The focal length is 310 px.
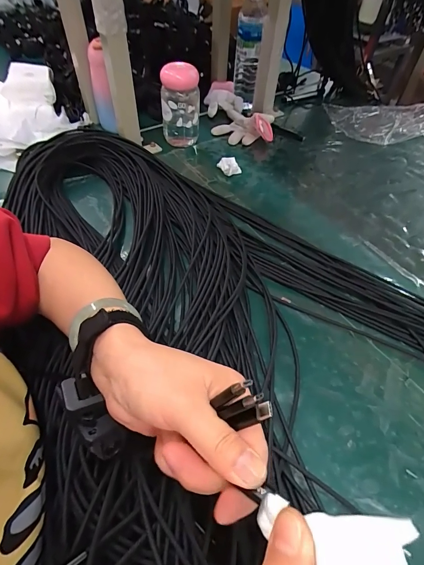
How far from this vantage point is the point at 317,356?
14.22 inches

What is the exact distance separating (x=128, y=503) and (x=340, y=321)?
0.30 metres

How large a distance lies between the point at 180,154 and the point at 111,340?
1.662 feet

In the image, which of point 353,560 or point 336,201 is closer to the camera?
point 353,560

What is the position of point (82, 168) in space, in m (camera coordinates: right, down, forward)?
(-0.226, -0.199, 0.549)

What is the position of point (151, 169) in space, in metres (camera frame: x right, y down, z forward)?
(-0.103, -0.193, 0.537)

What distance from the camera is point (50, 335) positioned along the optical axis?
33.4cm

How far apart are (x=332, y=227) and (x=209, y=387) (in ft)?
1.37

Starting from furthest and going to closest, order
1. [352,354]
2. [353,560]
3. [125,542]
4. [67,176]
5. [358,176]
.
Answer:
1. [358,176]
2. [67,176]
3. [352,354]
4. [125,542]
5. [353,560]

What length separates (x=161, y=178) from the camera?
531 millimetres

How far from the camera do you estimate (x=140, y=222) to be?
0.48 metres

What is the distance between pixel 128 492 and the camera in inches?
9.29

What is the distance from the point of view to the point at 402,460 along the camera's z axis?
29.9cm

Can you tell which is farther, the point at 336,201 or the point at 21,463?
the point at 336,201

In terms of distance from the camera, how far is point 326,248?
0.47 metres

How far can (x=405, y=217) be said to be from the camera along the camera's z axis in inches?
20.86

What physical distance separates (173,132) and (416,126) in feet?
1.74

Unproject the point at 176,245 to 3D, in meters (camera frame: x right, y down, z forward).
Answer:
(-0.053, -0.054, 0.462)

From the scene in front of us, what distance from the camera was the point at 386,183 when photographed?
1.962 ft

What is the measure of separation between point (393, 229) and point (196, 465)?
19.72 inches

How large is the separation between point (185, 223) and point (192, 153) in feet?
0.79

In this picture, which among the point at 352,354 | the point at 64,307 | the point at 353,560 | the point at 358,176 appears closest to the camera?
the point at 353,560
